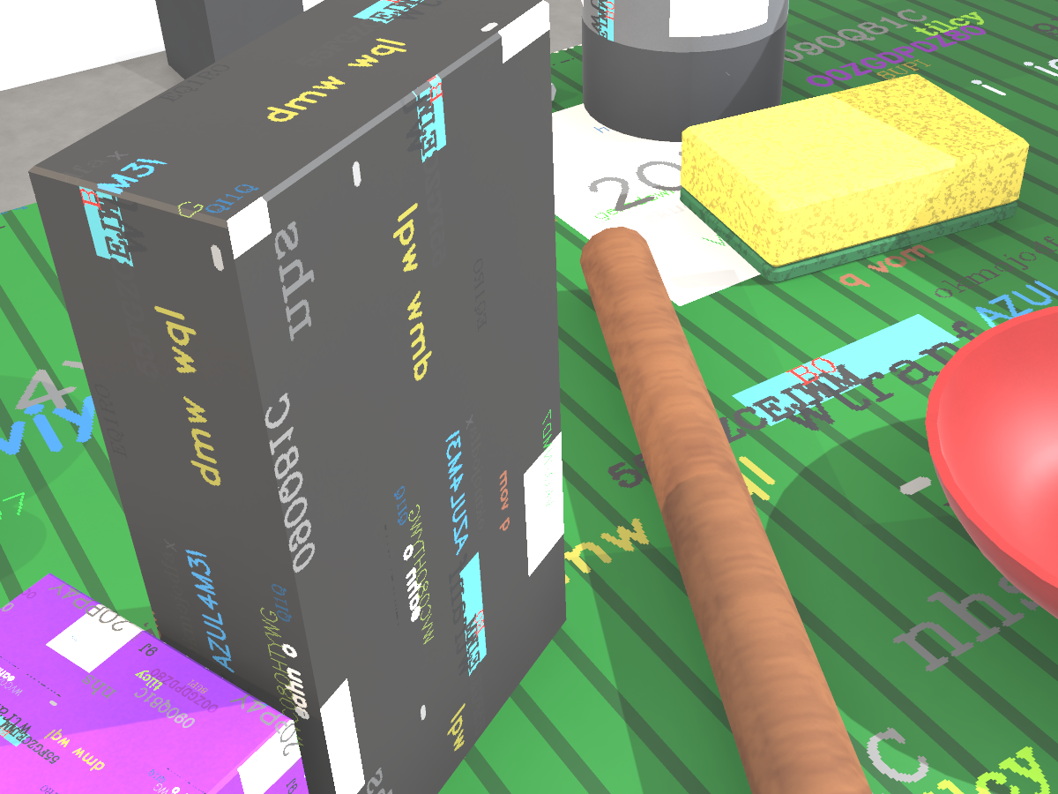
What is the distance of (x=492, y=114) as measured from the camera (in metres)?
0.258

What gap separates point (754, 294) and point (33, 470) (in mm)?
247

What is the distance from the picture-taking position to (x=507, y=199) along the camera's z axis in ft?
0.893

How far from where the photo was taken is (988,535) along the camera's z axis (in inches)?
13.05

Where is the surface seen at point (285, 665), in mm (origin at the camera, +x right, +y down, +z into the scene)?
(-46, 50, 260)

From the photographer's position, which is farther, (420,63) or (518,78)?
(518,78)

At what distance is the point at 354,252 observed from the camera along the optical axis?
0.755 ft

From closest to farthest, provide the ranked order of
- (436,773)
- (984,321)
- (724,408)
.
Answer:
(436,773) < (724,408) < (984,321)

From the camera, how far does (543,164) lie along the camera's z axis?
0.281 metres

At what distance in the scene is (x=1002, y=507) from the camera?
38.1 cm

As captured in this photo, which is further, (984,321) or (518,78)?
(984,321)

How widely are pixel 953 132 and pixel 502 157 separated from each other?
302 millimetres

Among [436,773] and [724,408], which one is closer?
[436,773]

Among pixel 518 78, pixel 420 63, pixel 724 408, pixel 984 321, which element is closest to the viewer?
pixel 420 63

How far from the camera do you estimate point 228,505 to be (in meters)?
0.240

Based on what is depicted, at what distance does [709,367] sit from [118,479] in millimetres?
243

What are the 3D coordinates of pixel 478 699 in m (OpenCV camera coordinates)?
(-0.012, 0.072, 0.328)

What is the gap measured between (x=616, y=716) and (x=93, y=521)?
0.550 feet

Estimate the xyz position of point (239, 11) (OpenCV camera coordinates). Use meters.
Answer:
(-0.553, -0.736, 2.645)

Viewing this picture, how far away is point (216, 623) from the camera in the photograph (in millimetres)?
265

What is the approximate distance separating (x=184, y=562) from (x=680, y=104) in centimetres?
37.3

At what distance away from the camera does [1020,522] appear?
381mm

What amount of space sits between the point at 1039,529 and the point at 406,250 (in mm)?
221
